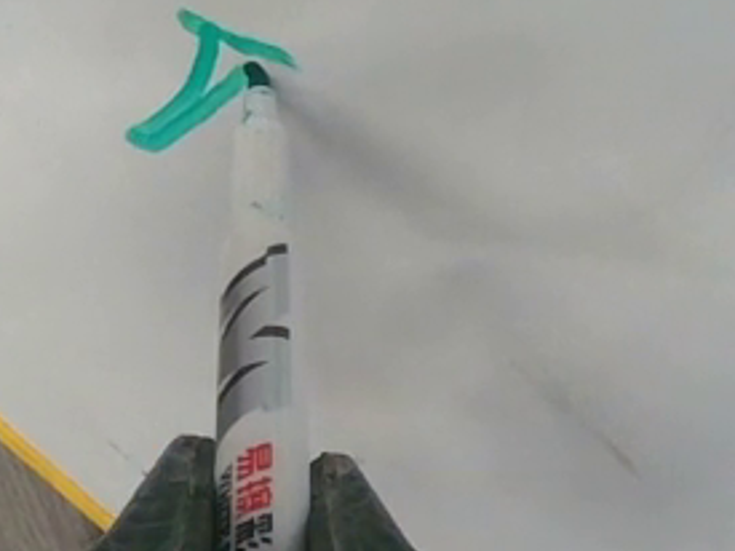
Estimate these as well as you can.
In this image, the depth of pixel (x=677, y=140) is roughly 15.0 cm.
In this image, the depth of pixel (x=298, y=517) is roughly 11.5 cm.
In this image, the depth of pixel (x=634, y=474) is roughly 18.9 cm.
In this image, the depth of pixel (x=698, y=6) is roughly 13.9 cm.
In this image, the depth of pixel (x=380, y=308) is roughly 19.2 cm.
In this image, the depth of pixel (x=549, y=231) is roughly 16.7 cm.
